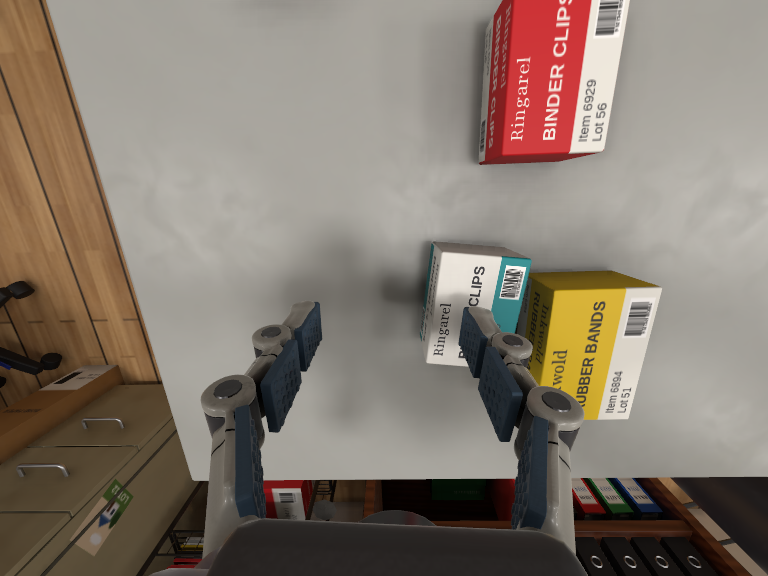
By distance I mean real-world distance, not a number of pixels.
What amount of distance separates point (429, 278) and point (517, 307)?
2.18 inches

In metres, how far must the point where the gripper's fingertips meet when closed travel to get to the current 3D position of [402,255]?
0.076

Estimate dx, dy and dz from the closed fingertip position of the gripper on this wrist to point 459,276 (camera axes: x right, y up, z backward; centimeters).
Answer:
(3.9, 3.0, -2.2)

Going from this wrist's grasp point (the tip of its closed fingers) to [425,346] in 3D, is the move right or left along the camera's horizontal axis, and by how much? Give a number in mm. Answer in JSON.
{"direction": "right", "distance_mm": 23}

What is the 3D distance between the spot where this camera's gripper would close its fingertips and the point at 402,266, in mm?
74

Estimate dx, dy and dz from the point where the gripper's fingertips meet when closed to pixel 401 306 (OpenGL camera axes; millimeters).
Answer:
(10, 10, -71)

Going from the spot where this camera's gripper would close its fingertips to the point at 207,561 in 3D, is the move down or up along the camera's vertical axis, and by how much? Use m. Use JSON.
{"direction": "down", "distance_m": 0.024}

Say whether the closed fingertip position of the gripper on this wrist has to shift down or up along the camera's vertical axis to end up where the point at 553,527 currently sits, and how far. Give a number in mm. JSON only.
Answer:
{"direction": "down", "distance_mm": 27}

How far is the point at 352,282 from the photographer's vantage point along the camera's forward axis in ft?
0.670

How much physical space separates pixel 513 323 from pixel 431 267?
2.31 inches

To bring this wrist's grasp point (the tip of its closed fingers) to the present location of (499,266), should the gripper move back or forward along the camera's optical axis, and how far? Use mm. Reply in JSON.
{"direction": "forward", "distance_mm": 20}

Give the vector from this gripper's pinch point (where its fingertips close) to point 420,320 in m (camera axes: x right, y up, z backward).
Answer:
(0.024, 0.000, -0.074)

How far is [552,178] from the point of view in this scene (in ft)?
0.595

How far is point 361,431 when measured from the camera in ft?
0.797

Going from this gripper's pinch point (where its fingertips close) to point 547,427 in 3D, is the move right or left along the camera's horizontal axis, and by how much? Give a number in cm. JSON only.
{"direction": "right", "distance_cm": 4.2}

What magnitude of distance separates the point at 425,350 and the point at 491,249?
0.075 meters

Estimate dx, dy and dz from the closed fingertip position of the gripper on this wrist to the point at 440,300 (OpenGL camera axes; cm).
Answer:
(2.9, 1.6, -2.7)

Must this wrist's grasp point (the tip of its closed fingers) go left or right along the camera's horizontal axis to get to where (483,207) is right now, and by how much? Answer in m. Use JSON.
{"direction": "right", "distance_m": 0.061}

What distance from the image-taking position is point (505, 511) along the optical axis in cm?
99.2

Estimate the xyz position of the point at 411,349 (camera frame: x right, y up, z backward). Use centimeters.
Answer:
(2.1, -4.7, -21.9)
